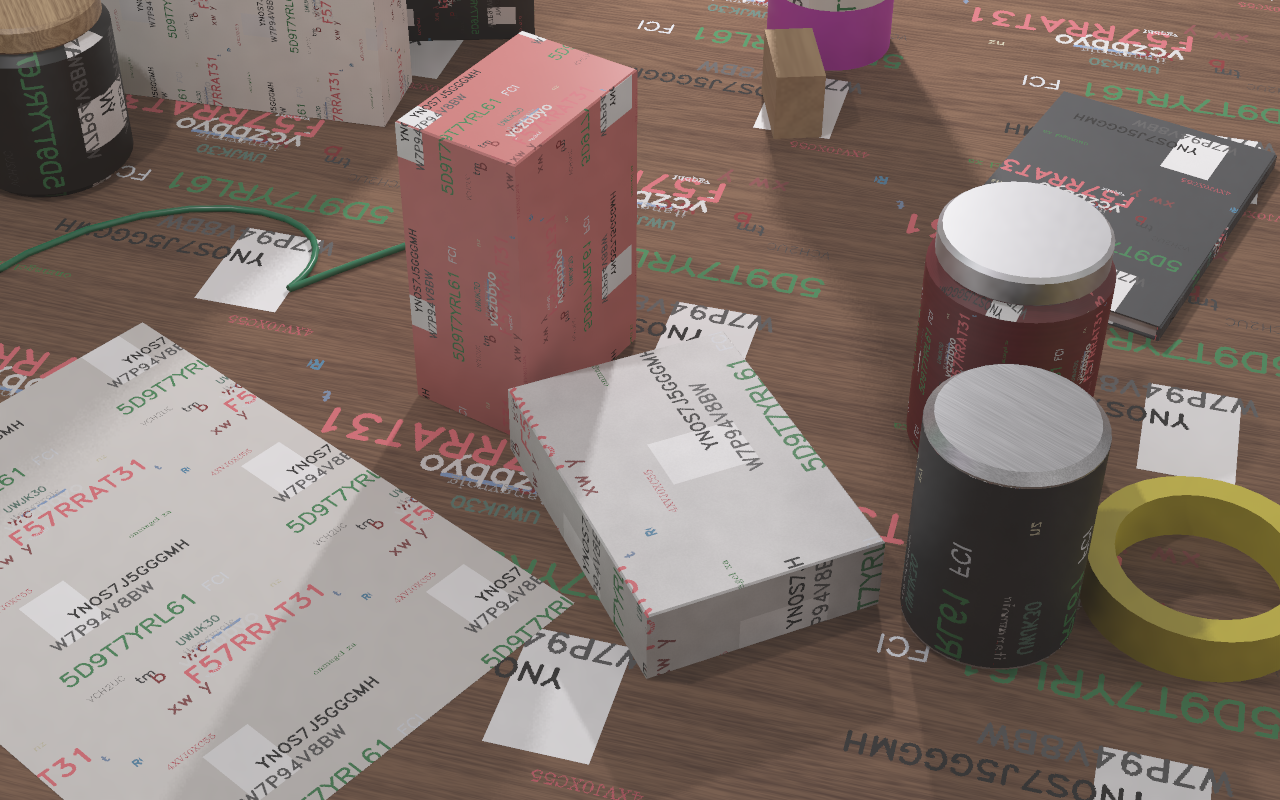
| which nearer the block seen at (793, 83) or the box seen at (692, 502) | the box |
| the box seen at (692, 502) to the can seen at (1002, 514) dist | 14 cm |
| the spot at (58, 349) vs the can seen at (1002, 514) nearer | the can seen at (1002, 514) |
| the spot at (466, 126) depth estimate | 87 cm |
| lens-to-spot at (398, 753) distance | 80 cm |
